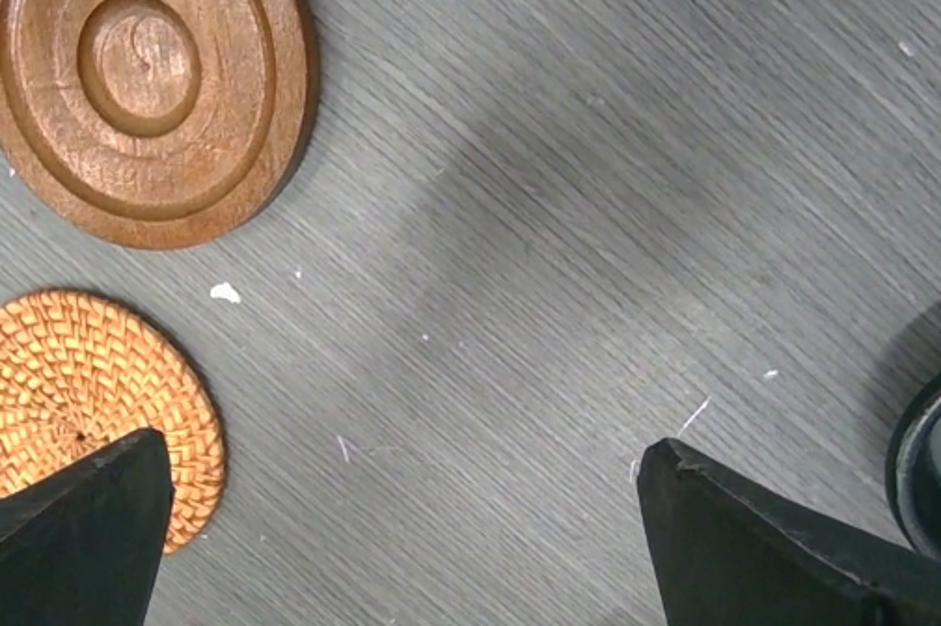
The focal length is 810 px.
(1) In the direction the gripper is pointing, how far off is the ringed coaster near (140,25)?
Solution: 14.6 centimetres
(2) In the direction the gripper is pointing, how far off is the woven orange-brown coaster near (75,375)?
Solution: 9.6 centimetres
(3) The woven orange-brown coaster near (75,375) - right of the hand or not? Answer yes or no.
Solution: no
